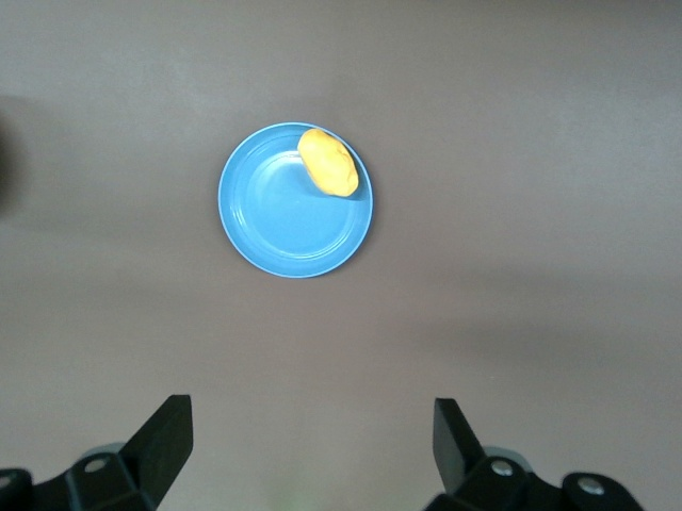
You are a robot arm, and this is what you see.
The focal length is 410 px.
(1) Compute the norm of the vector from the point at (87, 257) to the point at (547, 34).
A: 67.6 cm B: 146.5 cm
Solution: A
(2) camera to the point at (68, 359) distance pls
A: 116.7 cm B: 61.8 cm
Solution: B
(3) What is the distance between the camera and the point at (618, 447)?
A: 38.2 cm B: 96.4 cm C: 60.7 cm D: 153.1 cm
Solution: C
